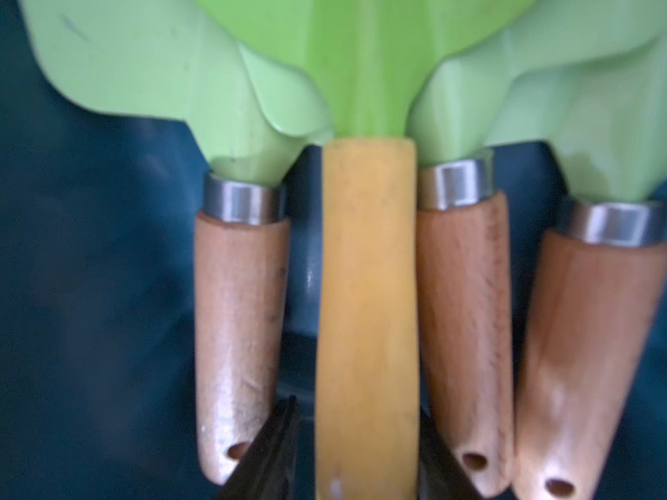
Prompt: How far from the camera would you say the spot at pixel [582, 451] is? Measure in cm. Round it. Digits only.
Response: 7

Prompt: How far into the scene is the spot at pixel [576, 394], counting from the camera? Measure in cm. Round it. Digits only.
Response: 6

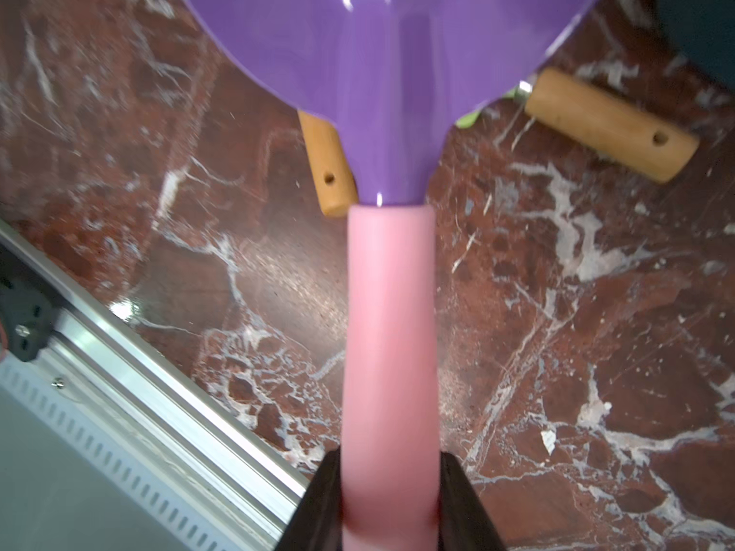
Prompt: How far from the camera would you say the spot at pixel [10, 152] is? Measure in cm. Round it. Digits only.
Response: 28

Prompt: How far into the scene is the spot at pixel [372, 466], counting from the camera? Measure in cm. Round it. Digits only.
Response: 7

